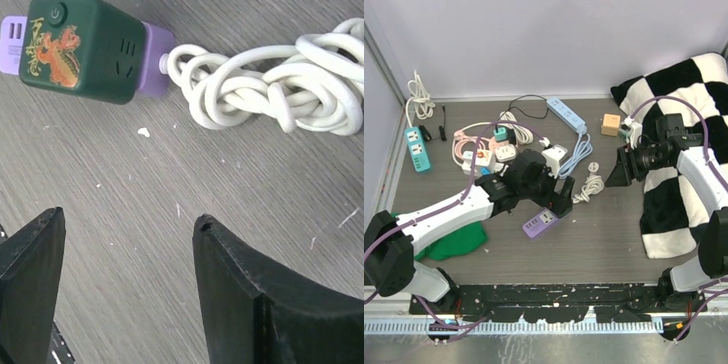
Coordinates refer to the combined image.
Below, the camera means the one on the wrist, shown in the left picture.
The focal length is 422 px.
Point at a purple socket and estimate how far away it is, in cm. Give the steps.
Position in the image: (157, 44)
Endpoints: (152, 96), (159, 28)
Size in the image = sqrt((159 - 152)^2 + (96 - 28)^2) = 68 px
Physical size ≈ 4.7 cm
Depth = focal length * physical size / size in the image = 422 * 4.7 / 68 = 29.2 cm
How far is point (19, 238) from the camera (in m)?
0.115
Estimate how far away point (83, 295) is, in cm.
37.1
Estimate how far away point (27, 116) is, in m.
0.396
